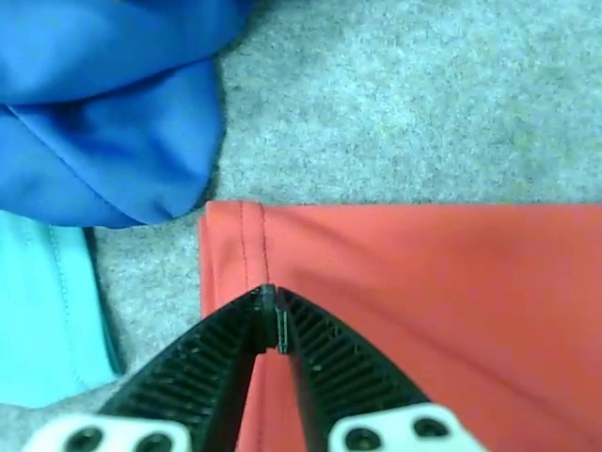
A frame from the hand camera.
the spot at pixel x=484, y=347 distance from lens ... 139 mm.
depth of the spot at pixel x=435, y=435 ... 74 mm.
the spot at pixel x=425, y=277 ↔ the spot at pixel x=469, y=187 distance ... 39 mm.
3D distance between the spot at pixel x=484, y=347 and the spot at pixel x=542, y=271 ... 32 mm.
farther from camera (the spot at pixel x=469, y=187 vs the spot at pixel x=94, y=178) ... The spot at pixel x=469, y=187.
